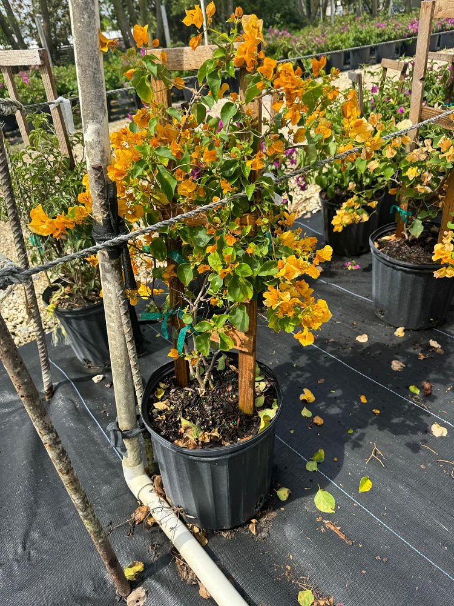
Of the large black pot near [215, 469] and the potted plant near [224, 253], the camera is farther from the large black pot.
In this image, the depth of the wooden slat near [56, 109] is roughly 1.89 m.
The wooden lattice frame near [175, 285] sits 1.39 m from the camera.
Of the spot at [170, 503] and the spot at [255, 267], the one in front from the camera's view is the spot at [255, 267].
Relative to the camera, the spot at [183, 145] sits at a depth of 1.18 m.
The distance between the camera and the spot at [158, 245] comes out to 1.28 m.
